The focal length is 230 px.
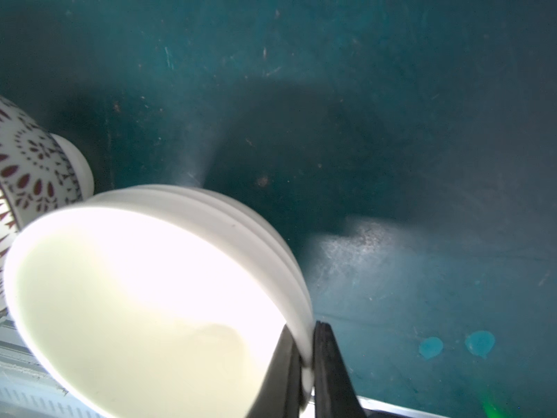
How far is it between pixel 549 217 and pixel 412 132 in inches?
3.21

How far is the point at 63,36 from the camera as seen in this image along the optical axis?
5.52 inches

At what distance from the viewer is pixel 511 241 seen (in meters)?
0.12

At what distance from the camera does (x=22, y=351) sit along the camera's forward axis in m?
0.27

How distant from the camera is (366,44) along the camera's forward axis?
0.10 m

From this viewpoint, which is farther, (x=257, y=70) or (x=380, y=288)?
(x=380, y=288)

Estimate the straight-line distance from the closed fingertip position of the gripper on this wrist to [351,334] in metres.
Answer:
0.08

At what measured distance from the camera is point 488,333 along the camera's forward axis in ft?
0.44

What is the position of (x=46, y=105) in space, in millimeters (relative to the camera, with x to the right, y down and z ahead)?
(-142, -60, 157)

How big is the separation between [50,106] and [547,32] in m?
0.26

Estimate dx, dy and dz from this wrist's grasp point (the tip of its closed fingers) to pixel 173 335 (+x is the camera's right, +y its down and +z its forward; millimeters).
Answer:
(-64, 14, 36)

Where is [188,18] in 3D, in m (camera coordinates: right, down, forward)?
(-0.045, -0.090, 0.121)

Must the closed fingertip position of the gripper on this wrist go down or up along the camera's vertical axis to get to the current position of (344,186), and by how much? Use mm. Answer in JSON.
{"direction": "up", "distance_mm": 61}

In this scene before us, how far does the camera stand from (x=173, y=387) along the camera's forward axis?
0.397ft

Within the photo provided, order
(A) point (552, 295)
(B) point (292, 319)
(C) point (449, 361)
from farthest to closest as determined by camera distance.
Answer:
(C) point (449, 361) > (A) point (552, 295) > (B) point (292, 319)

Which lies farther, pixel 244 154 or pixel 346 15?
pixel 244 154

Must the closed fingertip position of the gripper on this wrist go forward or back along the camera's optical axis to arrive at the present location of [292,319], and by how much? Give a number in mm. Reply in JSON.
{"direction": "back", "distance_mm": 18}

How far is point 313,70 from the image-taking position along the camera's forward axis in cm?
11.4

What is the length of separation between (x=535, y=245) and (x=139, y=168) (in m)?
0.23

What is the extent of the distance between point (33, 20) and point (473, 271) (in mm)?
281

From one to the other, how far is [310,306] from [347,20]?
4.67 inches

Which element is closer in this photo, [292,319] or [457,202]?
[292,319]

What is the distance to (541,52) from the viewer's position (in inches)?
3.53

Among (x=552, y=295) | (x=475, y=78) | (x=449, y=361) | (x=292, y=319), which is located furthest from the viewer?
(x=449, y=361)

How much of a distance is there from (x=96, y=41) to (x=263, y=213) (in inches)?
5.00

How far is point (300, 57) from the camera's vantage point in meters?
0.11

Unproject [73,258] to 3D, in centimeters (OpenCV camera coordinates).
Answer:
(-8.2, 1.9, 10.2)
